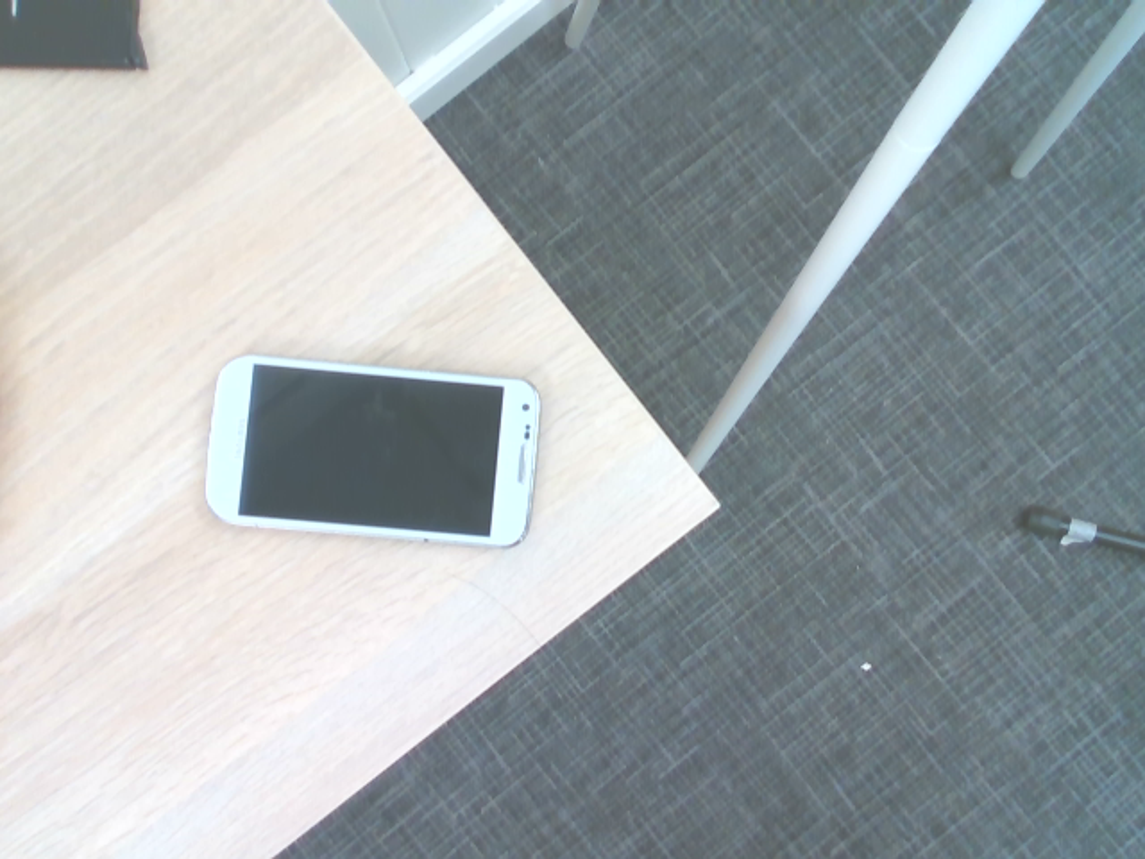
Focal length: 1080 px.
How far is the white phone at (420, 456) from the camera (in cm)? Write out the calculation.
True span ≈ 13.1 cm
Edge pixels: (210, 437), (534, 467)
Span in the image = sqrt((534 - 210)^2 + (467 - 437)^2) = 325 px
Depth = focal length * true span / span in the image = 1080 * 13.1 / 325 = 43.5 cm
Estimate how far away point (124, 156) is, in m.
0.448
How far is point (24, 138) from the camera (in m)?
0.448
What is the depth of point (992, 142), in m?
1.175
